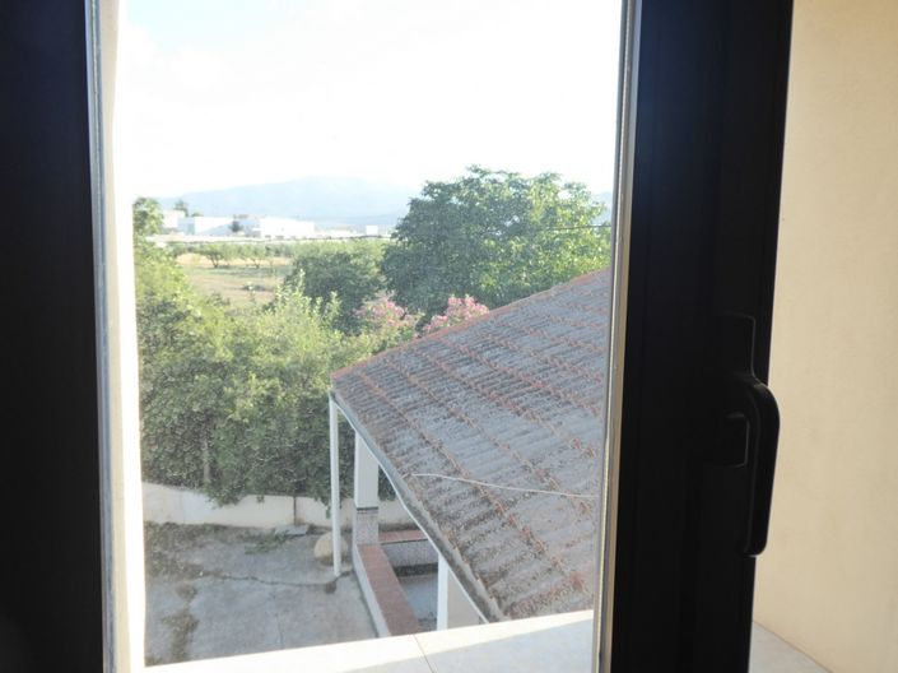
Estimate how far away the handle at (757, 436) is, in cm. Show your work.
Edge pixels: (734, 313), (763, 550)
Actual size: about 18.8 cm
Size in pixels = sqrt((763 - 734)^2 + (550 - 313)^2) = 239 px
Focal length: about 750 px
Distance from the camera = focal length * actual size / size in pixels = 750 * 18.8 / 239 = 59.0 cm
